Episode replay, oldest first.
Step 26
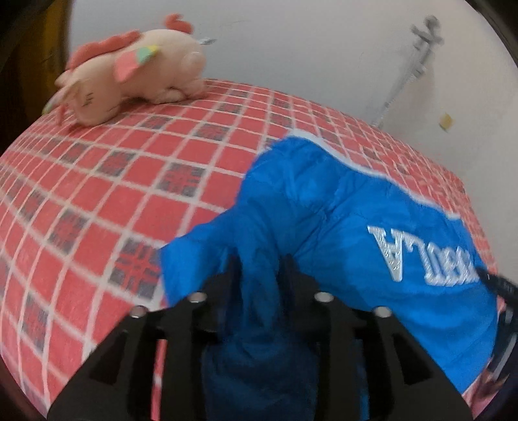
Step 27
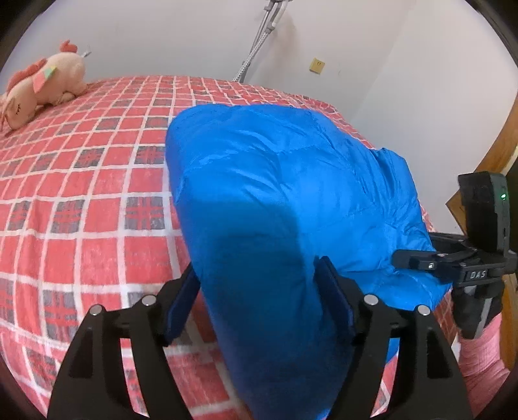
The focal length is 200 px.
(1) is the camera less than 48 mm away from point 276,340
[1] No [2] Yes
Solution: 1
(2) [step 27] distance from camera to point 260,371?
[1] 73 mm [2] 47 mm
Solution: 1
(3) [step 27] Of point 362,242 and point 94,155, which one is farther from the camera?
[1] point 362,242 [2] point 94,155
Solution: 2
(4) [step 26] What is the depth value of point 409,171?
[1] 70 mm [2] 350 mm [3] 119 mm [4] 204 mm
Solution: 2
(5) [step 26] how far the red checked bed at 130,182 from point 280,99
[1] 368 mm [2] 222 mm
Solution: 1
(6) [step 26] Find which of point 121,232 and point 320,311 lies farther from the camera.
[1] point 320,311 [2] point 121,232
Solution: 2
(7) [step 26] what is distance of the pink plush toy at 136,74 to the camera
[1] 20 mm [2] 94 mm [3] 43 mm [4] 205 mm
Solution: 4
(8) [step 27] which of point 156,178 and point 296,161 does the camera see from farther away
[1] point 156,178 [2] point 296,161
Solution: 1
